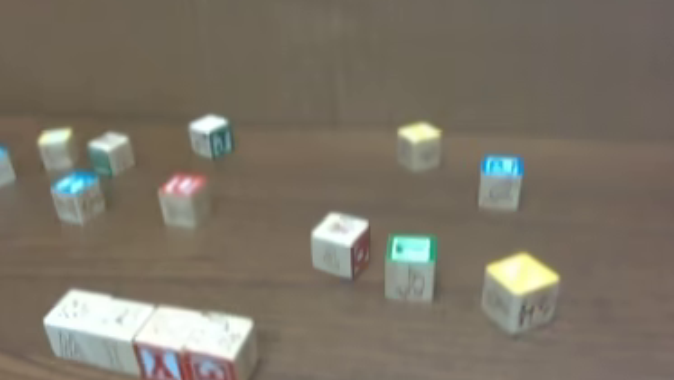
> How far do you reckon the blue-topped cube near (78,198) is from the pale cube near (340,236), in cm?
22.8 centimeters
